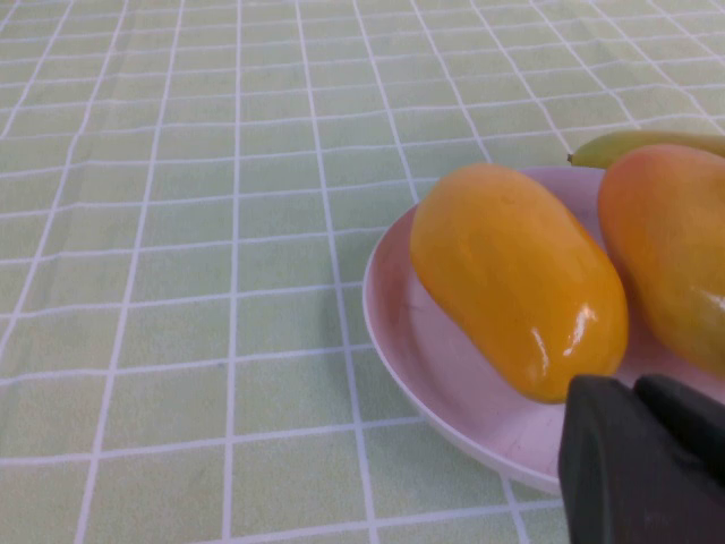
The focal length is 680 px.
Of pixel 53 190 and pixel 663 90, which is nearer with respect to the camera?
pixel 53 190

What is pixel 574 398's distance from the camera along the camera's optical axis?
107 mm

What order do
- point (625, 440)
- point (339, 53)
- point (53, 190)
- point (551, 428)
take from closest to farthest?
point (625, 440), point (551, 428), point (53, 190), point (339, 53)

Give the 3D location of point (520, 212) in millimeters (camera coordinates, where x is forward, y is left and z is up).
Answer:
(254, -60, 25)

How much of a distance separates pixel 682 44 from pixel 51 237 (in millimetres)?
440

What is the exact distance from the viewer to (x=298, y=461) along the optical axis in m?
0.247

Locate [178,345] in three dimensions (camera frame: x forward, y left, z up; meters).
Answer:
(0.291, 0.076, -0.027)

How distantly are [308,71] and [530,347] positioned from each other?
1.053 feet

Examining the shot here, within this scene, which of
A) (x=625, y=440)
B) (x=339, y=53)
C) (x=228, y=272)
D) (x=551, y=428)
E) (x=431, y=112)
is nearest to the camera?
(x=625, y=440)

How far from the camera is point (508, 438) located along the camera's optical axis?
0.249 metres

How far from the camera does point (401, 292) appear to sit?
11.95 inches

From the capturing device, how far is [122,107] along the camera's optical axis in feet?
1.477

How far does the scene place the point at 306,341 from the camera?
291mm

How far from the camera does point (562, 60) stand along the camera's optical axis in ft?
1.581

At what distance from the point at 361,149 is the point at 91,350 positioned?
195 millimetres

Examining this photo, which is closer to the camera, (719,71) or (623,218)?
(623,218)

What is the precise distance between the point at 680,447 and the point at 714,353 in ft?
0.566

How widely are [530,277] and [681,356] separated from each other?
0.217ft

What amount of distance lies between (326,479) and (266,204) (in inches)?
6.74

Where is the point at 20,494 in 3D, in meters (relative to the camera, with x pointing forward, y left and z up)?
(0.241, 0.118, -0.075)

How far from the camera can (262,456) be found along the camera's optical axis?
0.249 metres

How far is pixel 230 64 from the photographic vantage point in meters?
0.495

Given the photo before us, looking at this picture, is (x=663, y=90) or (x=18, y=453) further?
(x=663, y=90)
